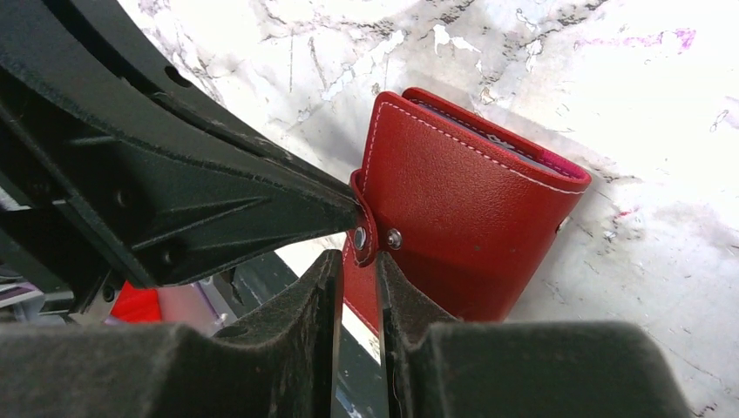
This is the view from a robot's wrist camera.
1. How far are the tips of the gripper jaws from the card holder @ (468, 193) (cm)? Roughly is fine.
Distance is 5 centimetres.
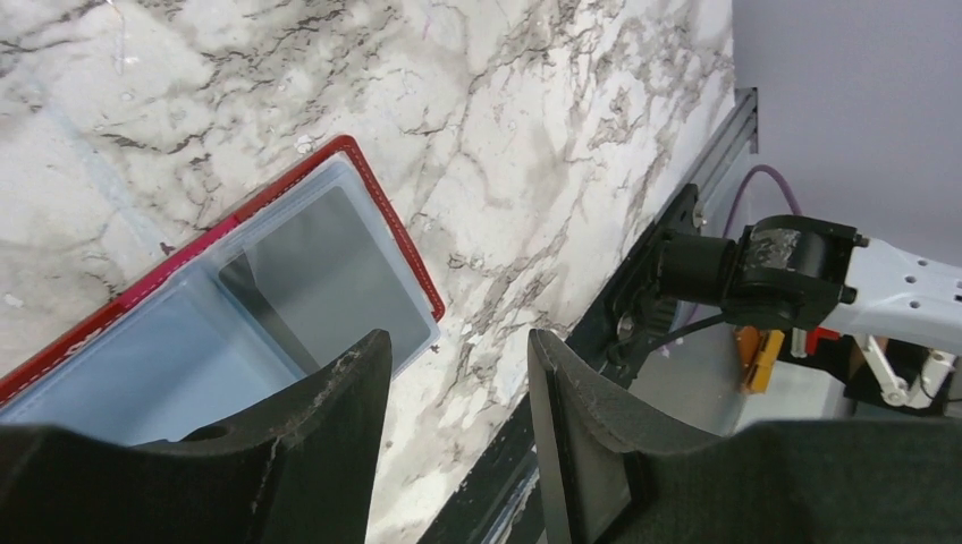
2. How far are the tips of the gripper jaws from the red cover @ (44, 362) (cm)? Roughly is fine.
Distance is 12 centimetres.
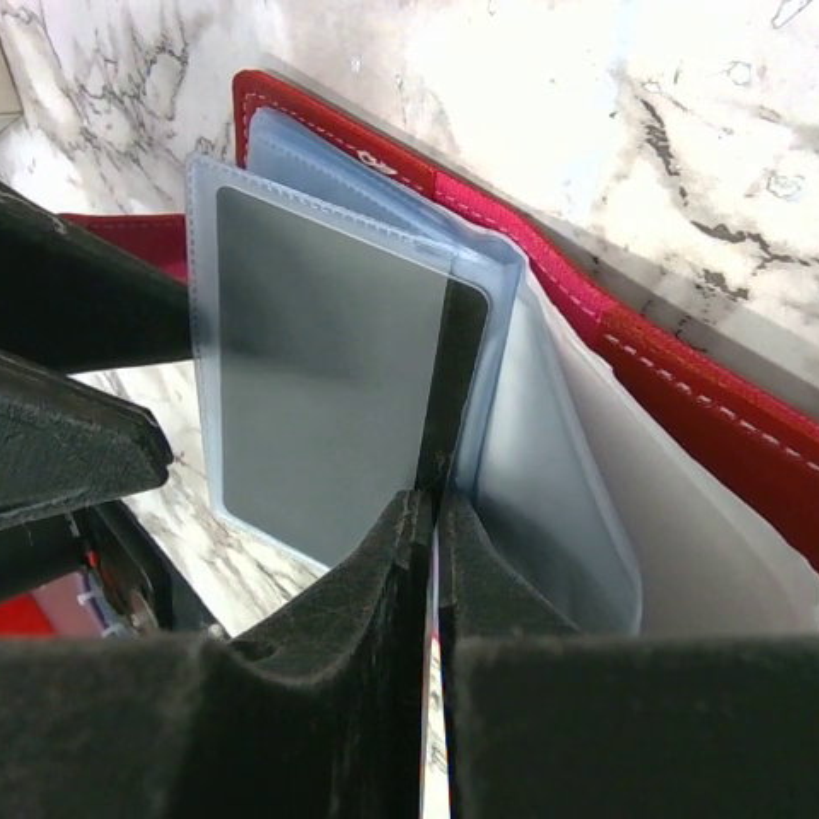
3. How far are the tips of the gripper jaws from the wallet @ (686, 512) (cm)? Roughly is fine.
Distance is 6 centimetres.
